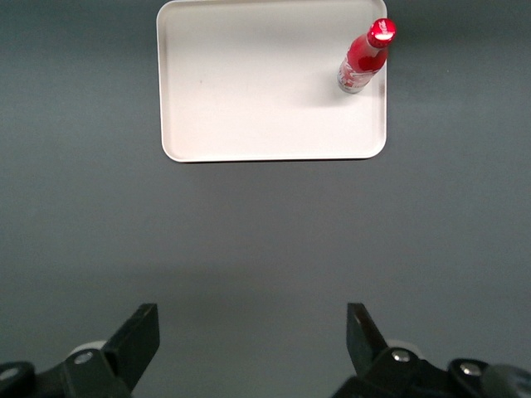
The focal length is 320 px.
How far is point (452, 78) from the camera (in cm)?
52.3
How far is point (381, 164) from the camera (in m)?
0.54
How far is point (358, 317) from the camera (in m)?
0.12
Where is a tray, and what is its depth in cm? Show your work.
Location: (251, 93)
Edge pixels: (159, 80), (385, 80)
Size in pixels = 385 − 159 = 226 px
Real size ≈ 37.7 cm
Distance from the camera = focal length × real size / size in pixels = 320 × 37.7 / 226 = 53.4 cm
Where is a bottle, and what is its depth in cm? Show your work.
Location: (366, 57)
Edge pixels: (350, 46), (383, 63)
Size in pixels = √((383 − 350)² + (63 − 46)²) = 37 px
Real size ≈ 4.7 cm
Distance from the camera = focal length × real size / size in pixels = 320 × 4.7 / 37 = 40.6 cm
